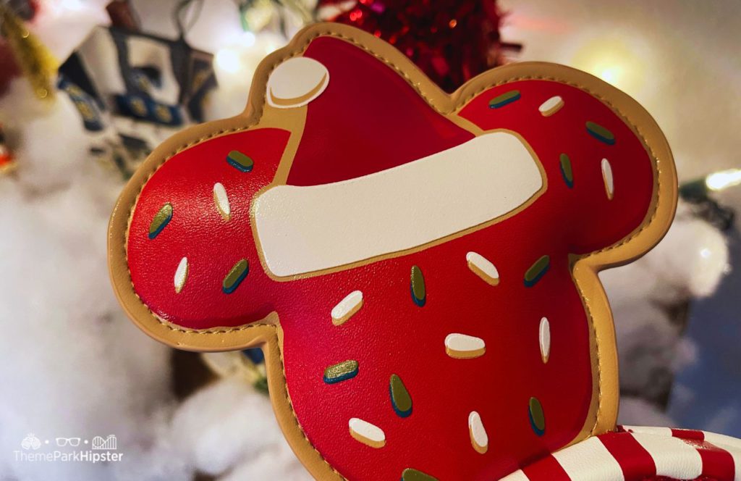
- Any idea how wide the santa hat on cookie at 375,166 is? Roughly is fine.
- 5 centimetres
- how far away is the mouse ear at 585,156 from the camera in this shot
Roughly is fine.
- 14 centimetres
- How long is the mouse ear at 585,156 in reality? Roughly is fine.
- 5 centimetres
- how far the santa hat on cookie at 375,166 from the mouse ear at 585,156
Roughly is fine.
- 5 centimetres
